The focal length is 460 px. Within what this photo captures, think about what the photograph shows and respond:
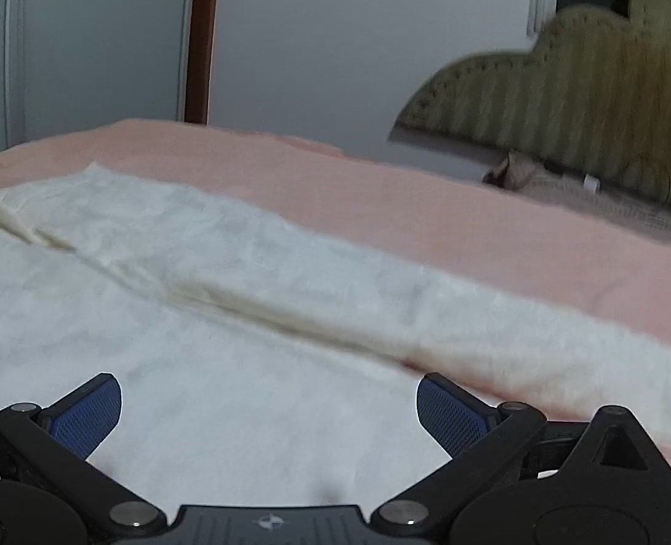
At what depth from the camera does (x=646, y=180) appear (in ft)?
4.22

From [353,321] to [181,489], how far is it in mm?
157

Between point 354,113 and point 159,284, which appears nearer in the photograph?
point 159,284

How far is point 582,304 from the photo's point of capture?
45.6 centimetres

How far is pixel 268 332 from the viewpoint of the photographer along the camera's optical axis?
11.48 inches

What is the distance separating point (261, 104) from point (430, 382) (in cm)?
164.9

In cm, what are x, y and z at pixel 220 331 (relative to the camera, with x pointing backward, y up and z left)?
(-28.2, -3.7, 7.3)

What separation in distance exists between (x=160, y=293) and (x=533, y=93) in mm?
1401

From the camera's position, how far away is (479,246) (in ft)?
1.77

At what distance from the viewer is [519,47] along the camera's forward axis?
1.30 m

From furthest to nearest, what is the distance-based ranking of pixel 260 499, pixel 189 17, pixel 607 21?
pixel 189 17, pixel 607 21, pixel 260 499

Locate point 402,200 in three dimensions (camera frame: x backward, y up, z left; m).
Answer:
(-0.632, 0.100, -0.095)

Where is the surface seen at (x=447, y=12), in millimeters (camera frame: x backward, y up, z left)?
(-1319, 856, -400)

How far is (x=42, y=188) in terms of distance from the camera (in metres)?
0.42

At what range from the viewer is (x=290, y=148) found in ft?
2.50

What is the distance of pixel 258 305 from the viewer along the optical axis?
29.7cm

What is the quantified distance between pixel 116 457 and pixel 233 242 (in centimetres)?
23.7

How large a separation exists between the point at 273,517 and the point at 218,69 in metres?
1.79

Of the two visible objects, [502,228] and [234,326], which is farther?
[502,228]

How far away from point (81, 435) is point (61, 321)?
0.19 meters

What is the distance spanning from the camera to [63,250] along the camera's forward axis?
1.042ft

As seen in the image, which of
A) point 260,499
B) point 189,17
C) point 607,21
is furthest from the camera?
point 189,17

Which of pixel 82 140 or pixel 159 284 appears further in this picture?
pixel 82 140
